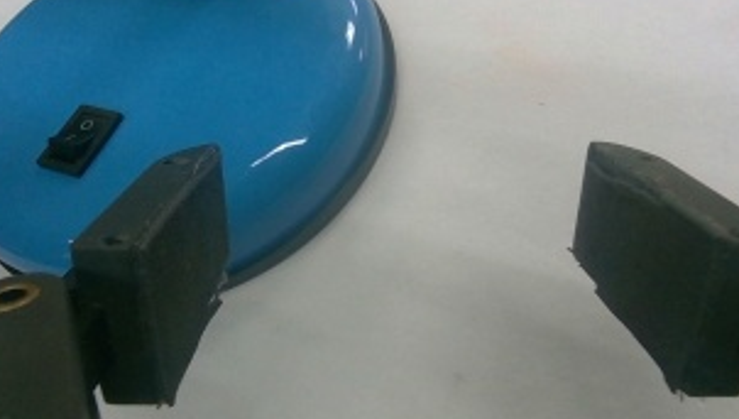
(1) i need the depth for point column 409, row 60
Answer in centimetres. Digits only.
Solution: 17.2
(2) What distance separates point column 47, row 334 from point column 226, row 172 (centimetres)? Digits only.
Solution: 7.5
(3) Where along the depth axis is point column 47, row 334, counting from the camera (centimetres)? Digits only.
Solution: 6.0
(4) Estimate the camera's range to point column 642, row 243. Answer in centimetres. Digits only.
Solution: 8.3
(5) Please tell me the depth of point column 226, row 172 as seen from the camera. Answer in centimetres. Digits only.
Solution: 13.2
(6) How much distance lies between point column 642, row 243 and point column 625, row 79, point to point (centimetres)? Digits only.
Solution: 9.0
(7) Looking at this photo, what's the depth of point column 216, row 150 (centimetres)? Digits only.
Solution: 9.6
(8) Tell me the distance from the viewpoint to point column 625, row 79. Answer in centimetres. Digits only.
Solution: 15.4
